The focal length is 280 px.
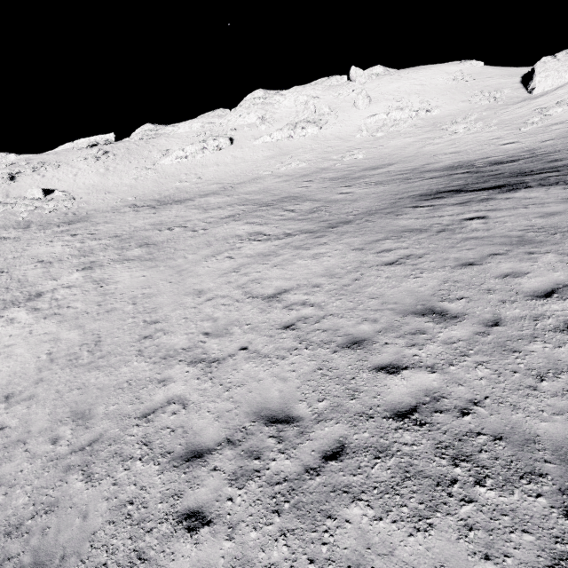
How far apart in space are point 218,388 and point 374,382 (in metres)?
3.69

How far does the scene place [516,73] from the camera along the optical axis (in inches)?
1778

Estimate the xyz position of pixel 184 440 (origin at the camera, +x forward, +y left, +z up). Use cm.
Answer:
(588, 207, -324)

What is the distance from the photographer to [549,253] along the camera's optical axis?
7.35 meters

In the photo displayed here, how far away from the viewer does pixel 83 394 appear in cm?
863

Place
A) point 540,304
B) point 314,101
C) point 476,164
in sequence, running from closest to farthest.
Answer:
point 540,304 → point 476,164 → point 314,101

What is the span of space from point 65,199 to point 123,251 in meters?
26.7

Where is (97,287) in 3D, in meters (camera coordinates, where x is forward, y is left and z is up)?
(16.30, 10.72, -0.23)

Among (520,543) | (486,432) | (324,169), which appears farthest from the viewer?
(324,169)

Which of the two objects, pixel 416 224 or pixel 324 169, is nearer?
pixel 416 224

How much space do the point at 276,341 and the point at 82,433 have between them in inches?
215

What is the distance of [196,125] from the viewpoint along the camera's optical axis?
59.2 m

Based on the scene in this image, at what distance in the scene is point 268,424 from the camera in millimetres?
5484

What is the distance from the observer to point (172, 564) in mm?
3957

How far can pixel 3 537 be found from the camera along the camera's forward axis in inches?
209

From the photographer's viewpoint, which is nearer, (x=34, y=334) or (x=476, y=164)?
(x=34, y=334)

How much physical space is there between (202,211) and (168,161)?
2731cm

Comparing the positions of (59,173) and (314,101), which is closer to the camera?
(59,173)

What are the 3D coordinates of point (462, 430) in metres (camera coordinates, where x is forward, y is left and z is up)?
(4.18, -2.63, -2.16)

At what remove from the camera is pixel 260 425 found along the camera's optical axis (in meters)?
5.53

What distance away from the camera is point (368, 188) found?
21938 millimetres

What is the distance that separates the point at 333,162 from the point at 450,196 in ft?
82.5

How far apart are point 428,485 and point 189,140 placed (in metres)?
61.2
